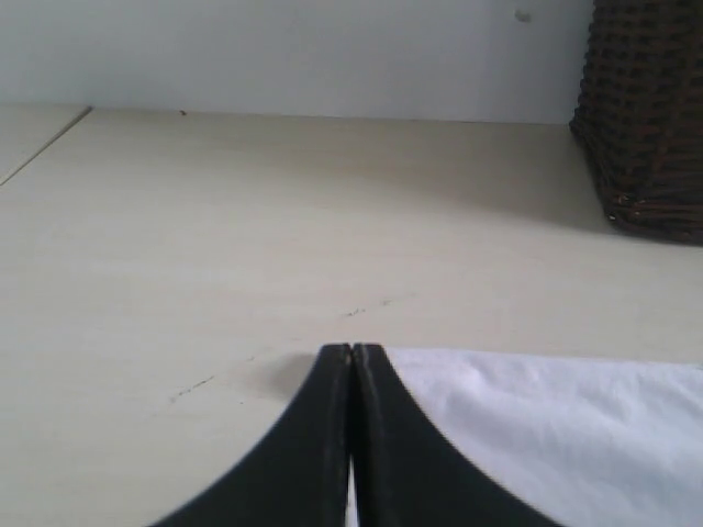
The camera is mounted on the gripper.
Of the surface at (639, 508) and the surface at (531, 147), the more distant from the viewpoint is the surface at (531, 147).
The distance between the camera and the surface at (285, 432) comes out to 8.1 centimetres.
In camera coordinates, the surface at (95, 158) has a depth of 58.1 centimetres.
